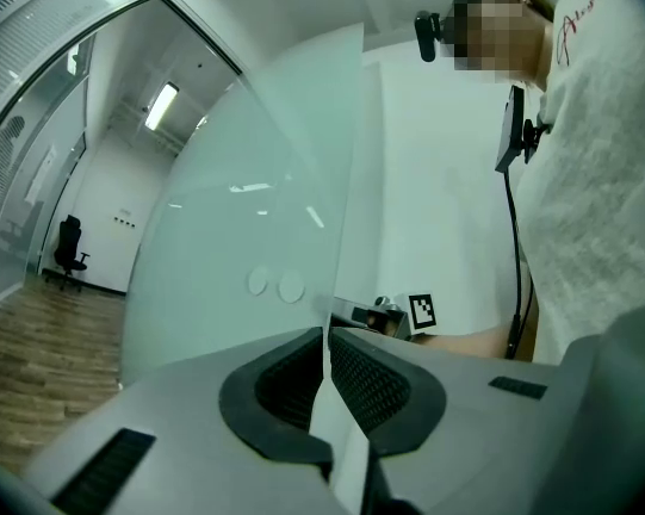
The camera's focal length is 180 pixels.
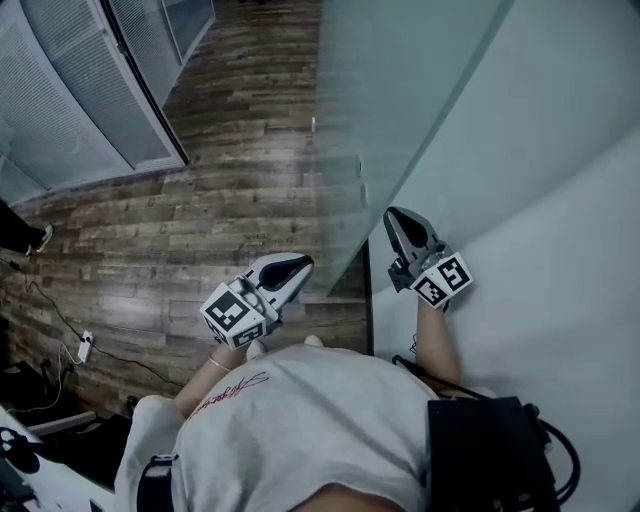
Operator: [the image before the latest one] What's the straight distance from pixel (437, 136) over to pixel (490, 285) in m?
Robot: 0.449 m
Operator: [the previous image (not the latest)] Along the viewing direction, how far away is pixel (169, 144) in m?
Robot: 2.638 m
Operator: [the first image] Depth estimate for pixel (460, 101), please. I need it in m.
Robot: 0.397 m
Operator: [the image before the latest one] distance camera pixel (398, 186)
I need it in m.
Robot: 0.454 m
